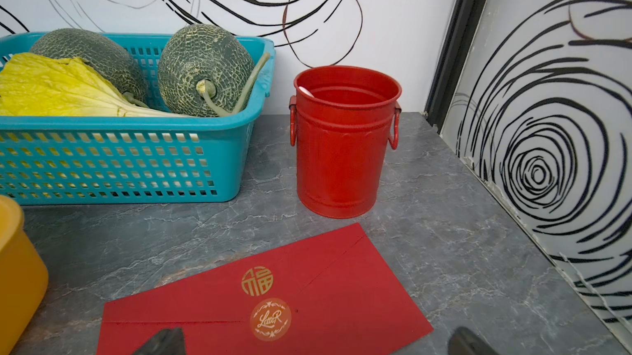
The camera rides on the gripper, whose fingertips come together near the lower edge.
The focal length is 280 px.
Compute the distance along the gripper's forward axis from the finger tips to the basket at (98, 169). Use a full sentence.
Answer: Ignoring sideways offset, the basket at (98, 169) is ahead of the fingertips along the tool axis by 162 millimeters.
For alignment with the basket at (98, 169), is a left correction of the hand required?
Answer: Yes.
